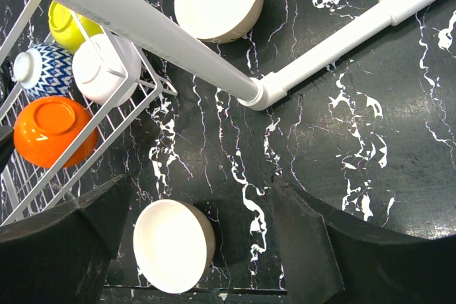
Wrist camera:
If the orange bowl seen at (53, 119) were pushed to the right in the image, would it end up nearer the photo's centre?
Yes.
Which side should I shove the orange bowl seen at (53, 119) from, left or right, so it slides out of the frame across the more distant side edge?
Left.
